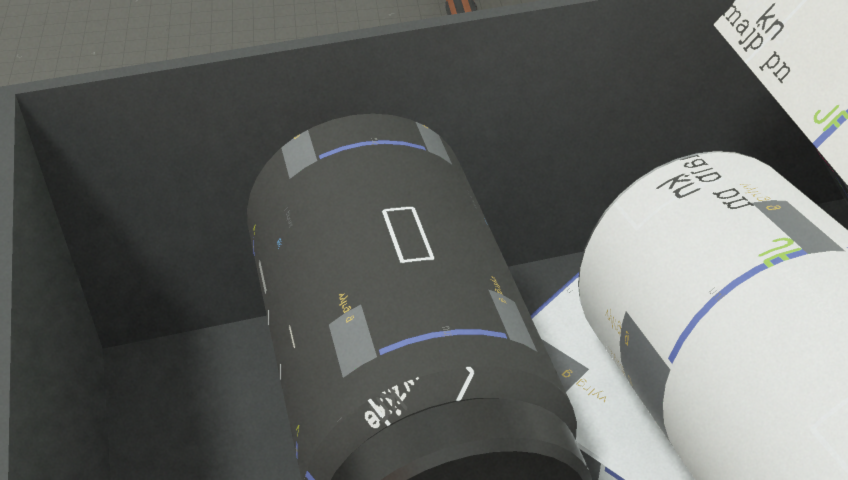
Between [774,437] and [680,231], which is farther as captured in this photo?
[680,231]

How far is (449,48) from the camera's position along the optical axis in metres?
0.35

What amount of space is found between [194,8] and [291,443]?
296 millimetres

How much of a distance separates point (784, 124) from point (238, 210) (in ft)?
0.69

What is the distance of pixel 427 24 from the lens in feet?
1.15

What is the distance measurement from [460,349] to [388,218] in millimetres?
48

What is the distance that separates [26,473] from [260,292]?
169mm

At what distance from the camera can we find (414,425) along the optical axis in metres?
0.23

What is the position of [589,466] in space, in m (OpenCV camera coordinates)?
(0.045, 0.062, 0.297)

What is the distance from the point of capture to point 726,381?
22.7 cm

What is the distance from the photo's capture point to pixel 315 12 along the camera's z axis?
57.8 centimetres

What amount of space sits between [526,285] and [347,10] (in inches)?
8.75

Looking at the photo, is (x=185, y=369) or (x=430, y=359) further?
(x=185, y=369)

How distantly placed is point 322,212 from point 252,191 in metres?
0.04

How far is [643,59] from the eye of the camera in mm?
380

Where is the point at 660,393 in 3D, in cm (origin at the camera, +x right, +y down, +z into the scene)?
(5.4, 3.5, 25.1)

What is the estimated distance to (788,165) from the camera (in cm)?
43.6

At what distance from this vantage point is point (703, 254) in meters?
0.25

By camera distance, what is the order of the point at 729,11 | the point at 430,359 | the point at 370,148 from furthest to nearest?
the point at 729,11
the point at 370,148
the point at 430,359

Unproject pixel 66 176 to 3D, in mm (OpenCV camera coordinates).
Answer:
(-115, -20, 351)

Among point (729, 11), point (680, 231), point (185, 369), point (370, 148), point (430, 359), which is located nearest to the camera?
point (430, 359)

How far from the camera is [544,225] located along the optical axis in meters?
0.42

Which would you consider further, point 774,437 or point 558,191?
point 558,191
